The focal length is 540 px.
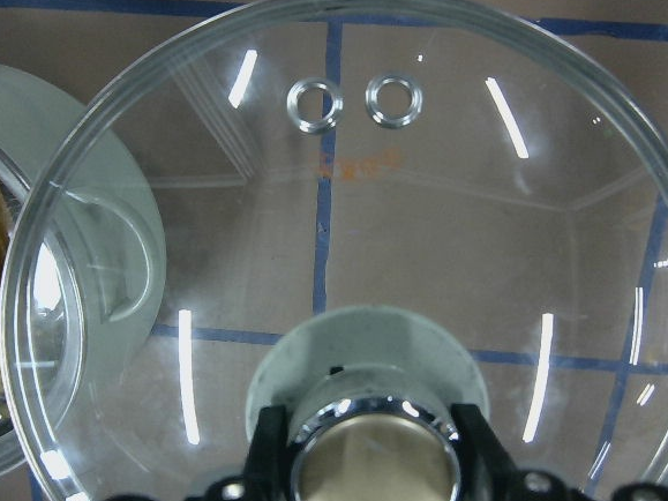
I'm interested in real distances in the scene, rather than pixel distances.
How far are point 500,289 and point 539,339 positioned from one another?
0.052 meters

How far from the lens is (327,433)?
126mm

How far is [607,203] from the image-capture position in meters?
0.375

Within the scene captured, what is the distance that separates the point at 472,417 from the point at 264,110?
0.277 meters

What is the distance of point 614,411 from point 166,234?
370mm

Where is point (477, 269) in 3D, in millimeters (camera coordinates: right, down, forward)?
(105, 14, 395)

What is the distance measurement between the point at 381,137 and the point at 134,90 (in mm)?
224

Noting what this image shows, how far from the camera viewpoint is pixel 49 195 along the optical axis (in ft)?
0.567

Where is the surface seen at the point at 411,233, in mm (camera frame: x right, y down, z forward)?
(56, -12, 390)

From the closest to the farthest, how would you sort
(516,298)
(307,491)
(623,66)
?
(307,491), (623,66), (516,298)

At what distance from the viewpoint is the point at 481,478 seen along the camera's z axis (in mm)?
127

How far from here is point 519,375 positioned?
41.9 centimetres

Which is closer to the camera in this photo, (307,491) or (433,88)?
(307,491)

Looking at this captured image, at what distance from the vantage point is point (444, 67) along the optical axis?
1.162 ft

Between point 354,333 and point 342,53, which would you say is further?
point 342,53

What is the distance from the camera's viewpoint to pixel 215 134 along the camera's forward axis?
367mm

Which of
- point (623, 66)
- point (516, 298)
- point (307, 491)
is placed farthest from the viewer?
point (516, 298)

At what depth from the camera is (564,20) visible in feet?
1.124

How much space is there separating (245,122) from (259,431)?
27.0 cm

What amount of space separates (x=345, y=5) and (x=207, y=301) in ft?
0.961

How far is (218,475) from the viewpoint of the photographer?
35.3cm

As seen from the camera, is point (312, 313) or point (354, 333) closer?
point (354, 333)

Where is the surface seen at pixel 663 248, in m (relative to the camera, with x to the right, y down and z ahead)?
(0.234, -0.001, 0.382)
